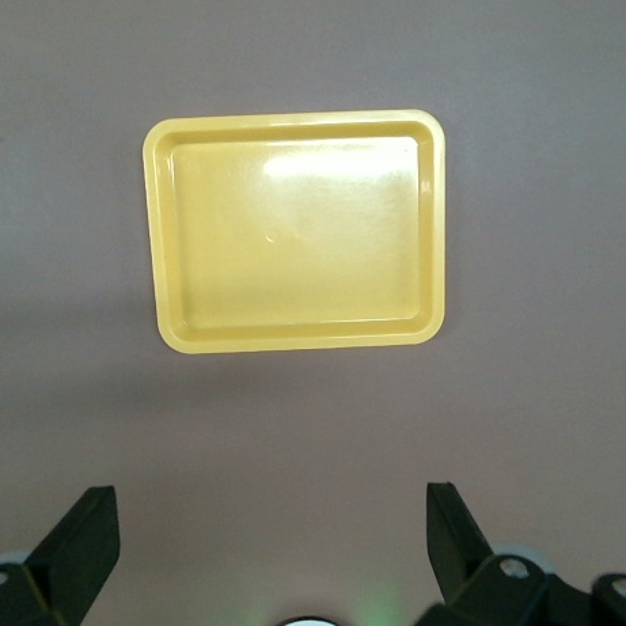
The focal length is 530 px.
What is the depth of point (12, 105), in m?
0.591
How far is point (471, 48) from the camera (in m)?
0.582
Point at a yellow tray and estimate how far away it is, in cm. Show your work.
Position in the image: (296, 232)
Edges: (150, 237), (444, 226)
Apparent size = √((444 - 150)² + (237 - 226)²) = 294 px
Physical size ≈ 33.3 cm
Depth = focal length × physical size / apparent size = 530 × 33.3 / 294 = 60.0 cm
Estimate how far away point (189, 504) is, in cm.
68.0
